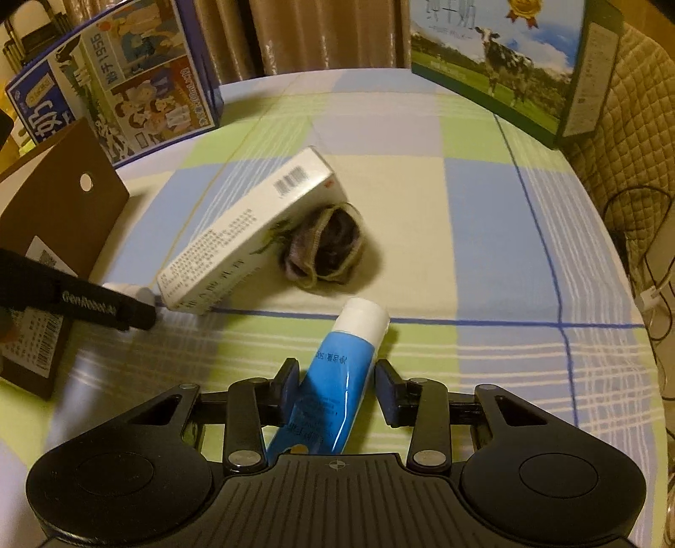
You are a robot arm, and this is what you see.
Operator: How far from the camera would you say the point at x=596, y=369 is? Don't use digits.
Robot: fifteen centimetres
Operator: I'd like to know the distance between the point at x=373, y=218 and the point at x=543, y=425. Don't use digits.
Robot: twenty centimetres
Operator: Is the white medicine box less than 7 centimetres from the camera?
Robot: nope
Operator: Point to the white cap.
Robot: x=361, y=319
